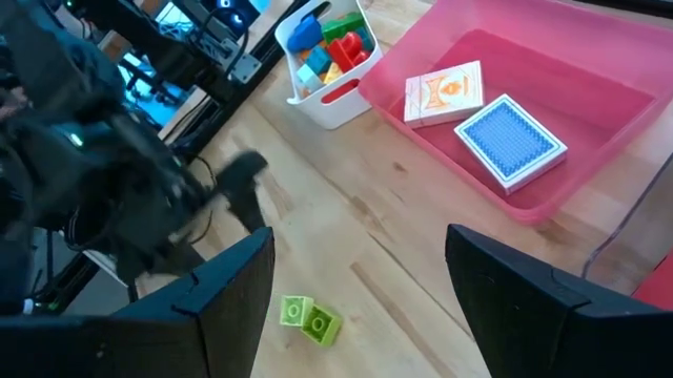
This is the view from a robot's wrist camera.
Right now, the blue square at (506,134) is 0.298 m from the gripper tips.
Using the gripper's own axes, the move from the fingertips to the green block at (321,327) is 0.026 m left, 0.224 m down and 0.204 m forward.
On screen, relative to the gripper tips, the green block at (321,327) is lower.
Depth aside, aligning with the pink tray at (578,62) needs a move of 0.246 m right and 0.052 m up.
